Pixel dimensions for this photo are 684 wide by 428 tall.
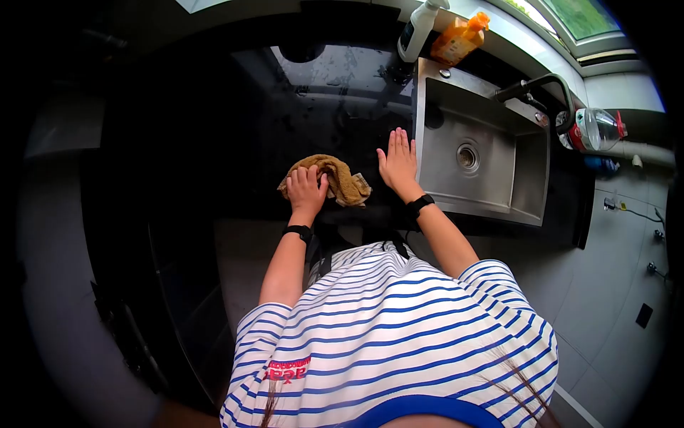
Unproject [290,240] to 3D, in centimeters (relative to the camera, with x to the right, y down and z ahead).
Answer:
(-11.9, 2.2, 43.7)

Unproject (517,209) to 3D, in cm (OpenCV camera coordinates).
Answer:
(70.2, -8.5, 71.6)

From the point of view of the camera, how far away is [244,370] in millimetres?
193

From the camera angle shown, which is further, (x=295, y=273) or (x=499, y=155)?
(x=499, y=155)

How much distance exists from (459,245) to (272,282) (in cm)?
34.6

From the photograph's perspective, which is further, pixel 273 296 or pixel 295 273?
pixel 295 273

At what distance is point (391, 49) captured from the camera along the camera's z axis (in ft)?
1.608

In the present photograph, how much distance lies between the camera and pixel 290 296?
1.145 ft

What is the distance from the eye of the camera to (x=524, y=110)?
1.612 ft

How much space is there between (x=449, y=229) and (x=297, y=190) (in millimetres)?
346

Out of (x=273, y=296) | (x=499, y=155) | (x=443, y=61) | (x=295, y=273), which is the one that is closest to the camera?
(x=273, y=296)

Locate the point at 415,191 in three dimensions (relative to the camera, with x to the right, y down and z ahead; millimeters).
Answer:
(143, -83, 454)

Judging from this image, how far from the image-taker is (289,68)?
0.471 meters

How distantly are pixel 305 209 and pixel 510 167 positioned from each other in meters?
0.877

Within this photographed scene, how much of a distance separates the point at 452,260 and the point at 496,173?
2.394 feet

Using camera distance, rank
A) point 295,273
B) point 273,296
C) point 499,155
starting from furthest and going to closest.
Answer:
1. point 499,155
2. point 295,273
3. point 273,296

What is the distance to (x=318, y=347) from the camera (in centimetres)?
19.3

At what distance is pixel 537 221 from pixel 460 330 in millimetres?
722

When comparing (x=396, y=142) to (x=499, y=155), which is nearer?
(x=396, y=142)

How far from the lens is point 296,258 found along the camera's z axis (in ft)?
1.364

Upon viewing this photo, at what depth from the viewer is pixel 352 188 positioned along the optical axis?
50.6 cm

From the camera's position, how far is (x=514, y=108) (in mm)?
501

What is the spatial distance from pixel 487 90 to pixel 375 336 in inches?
29.07
